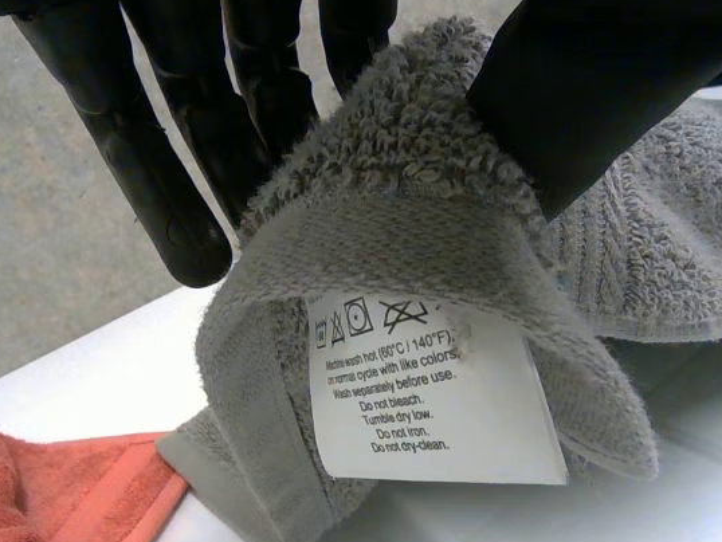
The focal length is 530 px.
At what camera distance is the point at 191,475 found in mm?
283

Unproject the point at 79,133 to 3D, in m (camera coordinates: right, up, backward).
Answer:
(-0.318, 0.156, -0.580)

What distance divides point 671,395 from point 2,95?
64.8cm

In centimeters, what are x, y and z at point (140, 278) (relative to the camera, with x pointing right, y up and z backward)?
(-27.4, -0.9, -64.1)

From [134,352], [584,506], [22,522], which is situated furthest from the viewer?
[134,352]

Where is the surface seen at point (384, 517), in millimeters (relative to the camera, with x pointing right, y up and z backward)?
(10, -109, -231)

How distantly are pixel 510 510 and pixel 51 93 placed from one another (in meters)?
0.604

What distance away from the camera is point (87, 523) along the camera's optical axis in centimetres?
27.2

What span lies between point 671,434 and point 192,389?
323mm

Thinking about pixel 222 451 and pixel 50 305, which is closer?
pixel 222 451

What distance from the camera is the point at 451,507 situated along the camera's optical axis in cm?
22.5

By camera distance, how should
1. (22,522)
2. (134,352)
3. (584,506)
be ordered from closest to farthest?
(584,506) < (22,522) < (134,352)

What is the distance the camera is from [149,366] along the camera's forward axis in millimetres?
476

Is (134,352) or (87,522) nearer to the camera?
(87,522)

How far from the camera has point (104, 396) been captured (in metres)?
0.449

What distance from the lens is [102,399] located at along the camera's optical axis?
1.458 feet

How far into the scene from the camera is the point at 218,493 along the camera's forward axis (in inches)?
10.48

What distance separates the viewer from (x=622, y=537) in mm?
191

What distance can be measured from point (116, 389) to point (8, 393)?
0.170 m

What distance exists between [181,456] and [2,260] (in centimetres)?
42.0

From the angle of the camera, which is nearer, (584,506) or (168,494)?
(584,506)

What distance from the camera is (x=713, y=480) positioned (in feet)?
0.661

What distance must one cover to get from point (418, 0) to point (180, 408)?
64.3cm
